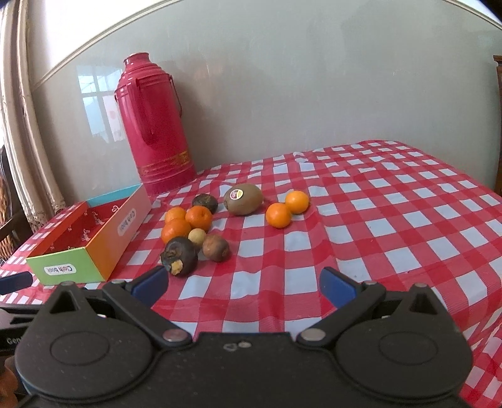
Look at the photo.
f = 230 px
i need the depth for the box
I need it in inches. 9.3
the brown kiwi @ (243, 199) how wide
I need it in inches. 2.2
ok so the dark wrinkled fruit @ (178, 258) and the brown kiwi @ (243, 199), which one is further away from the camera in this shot brown kiwi
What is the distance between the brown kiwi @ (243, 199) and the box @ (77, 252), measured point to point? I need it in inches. 9.4
